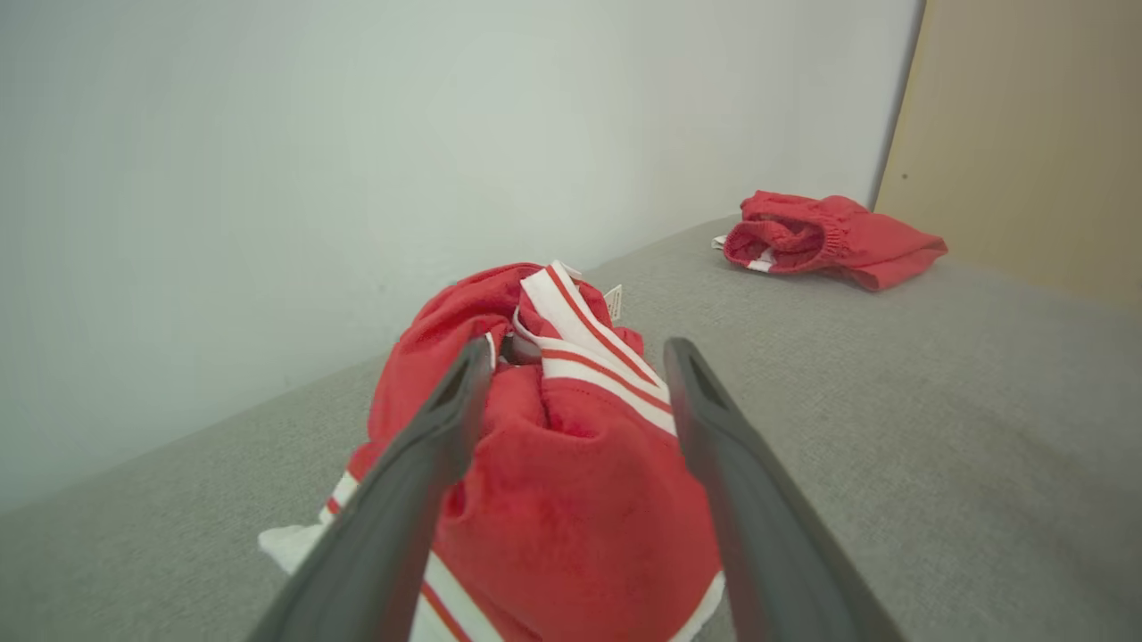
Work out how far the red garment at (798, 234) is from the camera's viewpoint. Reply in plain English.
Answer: The estimated depth of the red garment at (798, 234) from the camera is 0.38 metres.
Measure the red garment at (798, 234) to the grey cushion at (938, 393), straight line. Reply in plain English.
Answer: The distance separating the red garment at (798, 234) and the grey cushion at (938, 393) is roughly 0.18 metres.
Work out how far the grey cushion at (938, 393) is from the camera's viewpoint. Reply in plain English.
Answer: The distance between the lens and the grey cushion at (938, 393) is 0.26 metres.
